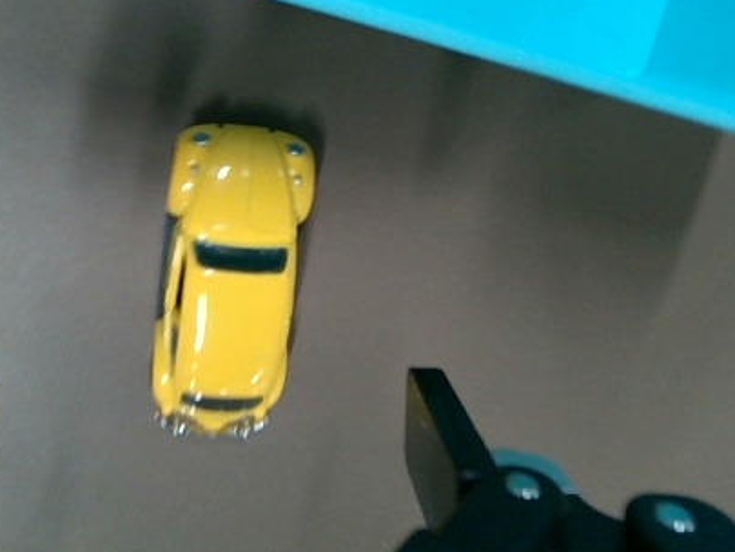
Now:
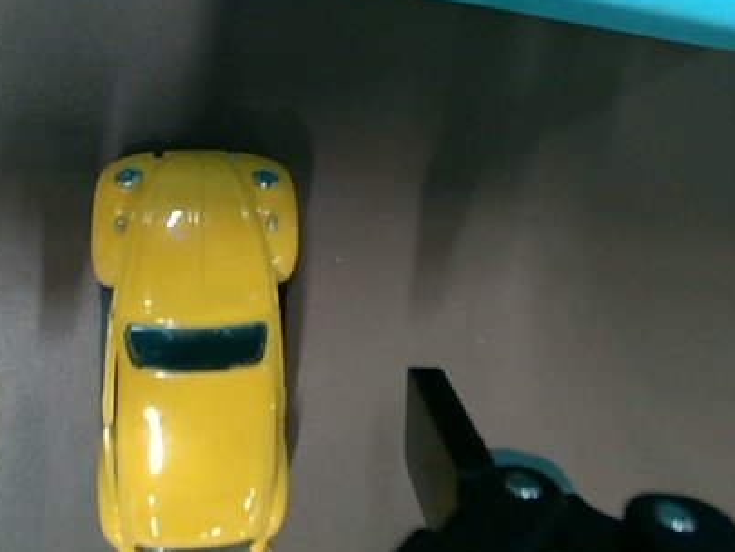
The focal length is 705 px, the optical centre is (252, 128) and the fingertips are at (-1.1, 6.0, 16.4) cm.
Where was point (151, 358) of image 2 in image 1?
[208, 262]
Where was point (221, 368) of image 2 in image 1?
[256, 273]
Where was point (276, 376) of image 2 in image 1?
[290, 286]
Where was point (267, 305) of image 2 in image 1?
[289, 236]
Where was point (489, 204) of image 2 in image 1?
[447, 187]
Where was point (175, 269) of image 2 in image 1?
[229, 205]
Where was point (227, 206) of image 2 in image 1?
[268, 166]
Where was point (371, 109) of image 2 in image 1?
[371, 109]
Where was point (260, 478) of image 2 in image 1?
[270, 357]
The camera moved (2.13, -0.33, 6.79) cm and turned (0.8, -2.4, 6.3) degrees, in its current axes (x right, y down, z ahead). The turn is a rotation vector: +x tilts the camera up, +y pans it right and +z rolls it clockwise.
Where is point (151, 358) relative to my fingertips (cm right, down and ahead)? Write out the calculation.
Same point in image 1: (208, 262)
Lens distortion: small
With the camera's turn undone = (208, 262) rotated by (-0.8, 2.4, -6.3) degrees = (253, 274)
Shift in x = 253 - 151 = 102 px
Pixels from centre = 253 - 252 = 1 px
Depth = (focal length * move right - pixels from centre * move ahead) / shift = (705 * 2.13 - 1 * 6.79) / 102 = (1501.65 - 6.79) / 102 = 1494.86 / 102 = 14.7 cm
Right of the camera = (x - centre x) * depth / focal length = (151 - 252) * 14.7 / 705 = -2.1 cm
Down from the camera = (y - centre y) * depth / focal length = (358 - 128) * 14.7 / 705 = 4.8 cm
From the fingertips = (right, down, depth) - fingertips = (-2.1, 4.8, 14.7) - (-1.1, 6.0, 16.4) = (-1.0, -1.2, -1.7) cm
Between the fingers? maybe
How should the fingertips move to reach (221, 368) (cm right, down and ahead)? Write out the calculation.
Same point in image 1: (256, 273)
Lens distortion: small
With the camera's turn undone = (256, 273) rotated by (-0.8, 2.4, -6.3) degrees = (302, 281)
Shift in y = 281 - 368 = -87 px
Pixels from centre = 281 - 128 = 153 px
Depth = (focal length * move down - pixels from centre * move ahead) / shift = (705 * (-0.33) - 153 * 6.79) / (-87) = (-232.65 - 1038.87) / (-87) = -1271.52 / (-87) = 14.6 cm
Right of the camera = (x - centre x) * depth / focal length = (221 - 252) * 14.6 / 705 = -0.6 cm
Down from the camera = (y - centre y) * depth / focal length = (368 - 128) * 14.6 / 705 = 5.0 cm
From the fingertips = (right, down, depth) - fingertips = (-0.6, 5.0, 14.6) - (-1.1, 6.0, 16.4) = (0.5, -1.0, -1.8) cm
Between the fingers? maybe
